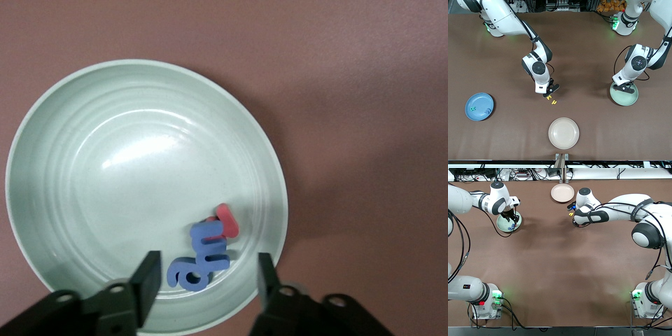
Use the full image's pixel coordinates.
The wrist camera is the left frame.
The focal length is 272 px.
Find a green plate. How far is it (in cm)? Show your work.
Position in the image: (84, 126)
Endpoints: (19, 128), (277, 260)
Apparent size = sqrt((277 - 19)^2 + (260 - 128)^2) = 290 px
Actual size ≈ 19.5 cm
Distance = focal length * actual size / apparent size = 272 * 19.5 / 290 = 18.3 cm
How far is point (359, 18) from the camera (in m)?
0.177
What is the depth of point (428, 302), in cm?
21.2
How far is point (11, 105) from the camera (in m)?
0.207
